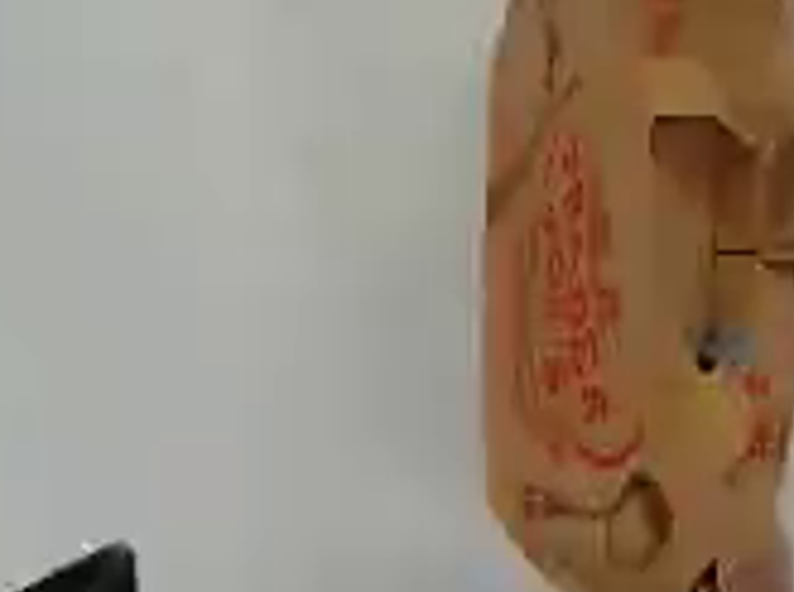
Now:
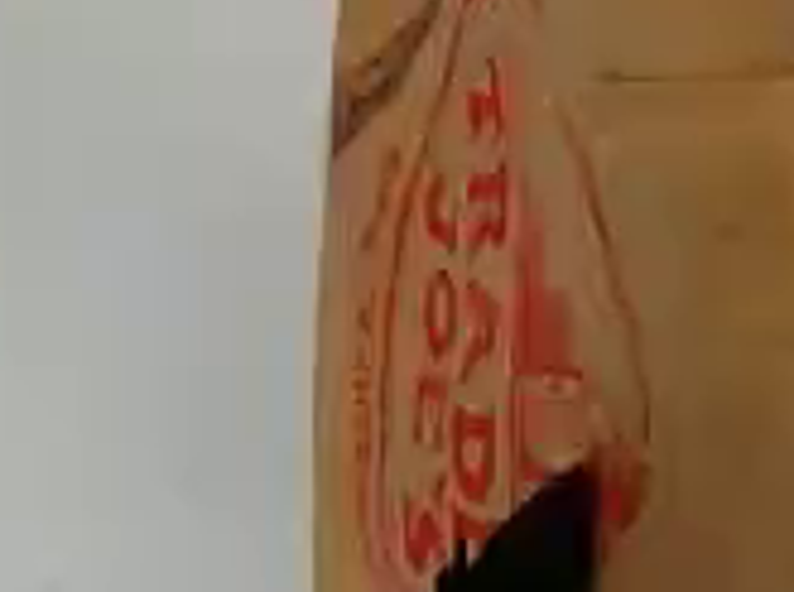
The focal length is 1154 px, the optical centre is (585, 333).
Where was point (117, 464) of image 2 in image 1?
[221, 408]
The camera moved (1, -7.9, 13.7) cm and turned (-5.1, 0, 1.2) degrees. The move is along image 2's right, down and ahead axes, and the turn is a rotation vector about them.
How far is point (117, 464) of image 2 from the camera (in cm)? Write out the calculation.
In image 1: (221, 408)
Lens distortion: small
Corrected for the turn = (221, 408) rotated by (5.1, 0, -1.2) degrees = (222, 313)
Shift in y = 313 − 464 = -151 px
Pixels from centre = 313 − 333 = -20 px
Depth = (focal length × move down − pixels from centre × move ahead) ÷ shift = (1154 × (-7.9) − (-20) × 13.7) ÷ (-151) = (-9116.6 − (-274)) ÷ (-151) = -8842.6 ÷ (-151) = 58.6 cm
